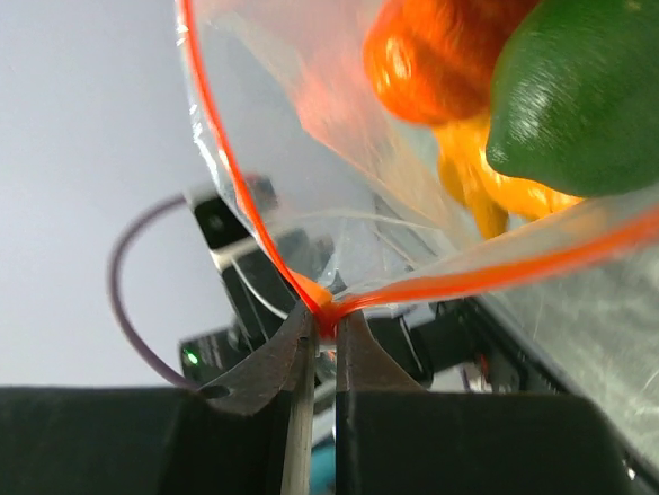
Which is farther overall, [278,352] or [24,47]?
[24,47]

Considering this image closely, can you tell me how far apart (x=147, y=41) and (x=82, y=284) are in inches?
14.22

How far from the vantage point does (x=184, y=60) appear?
0.556 metres

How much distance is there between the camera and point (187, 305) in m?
0.727

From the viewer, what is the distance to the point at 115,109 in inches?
22.24

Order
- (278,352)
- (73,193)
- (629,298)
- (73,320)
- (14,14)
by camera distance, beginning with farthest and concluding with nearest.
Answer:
(73,320) > (73,193) > (14,14) > (629,298) > (278,352)

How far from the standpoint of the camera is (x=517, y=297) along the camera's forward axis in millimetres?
400

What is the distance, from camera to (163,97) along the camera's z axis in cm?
57.1

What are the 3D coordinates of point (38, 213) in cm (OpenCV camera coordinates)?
(-39.0, -4.5, 60.3)

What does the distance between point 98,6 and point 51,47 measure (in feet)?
0.241

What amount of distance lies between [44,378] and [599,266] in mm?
806

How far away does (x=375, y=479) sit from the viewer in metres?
0.029

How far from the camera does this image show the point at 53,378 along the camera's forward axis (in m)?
0.732

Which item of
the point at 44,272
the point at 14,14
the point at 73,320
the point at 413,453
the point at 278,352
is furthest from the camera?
the point at 73,320

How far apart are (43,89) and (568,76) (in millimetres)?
598

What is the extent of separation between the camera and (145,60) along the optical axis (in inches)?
21.51

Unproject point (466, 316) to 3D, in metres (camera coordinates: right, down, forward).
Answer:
(0.155, 0.077, 0.491)

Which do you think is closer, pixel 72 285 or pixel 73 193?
pixel 73 193

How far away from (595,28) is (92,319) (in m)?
0.749

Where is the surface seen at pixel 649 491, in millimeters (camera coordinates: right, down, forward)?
(228, 174, 302)

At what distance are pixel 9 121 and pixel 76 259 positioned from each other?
199 millimetres

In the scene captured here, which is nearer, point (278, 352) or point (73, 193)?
point (278, 352)

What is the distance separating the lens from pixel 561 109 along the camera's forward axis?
0.126m
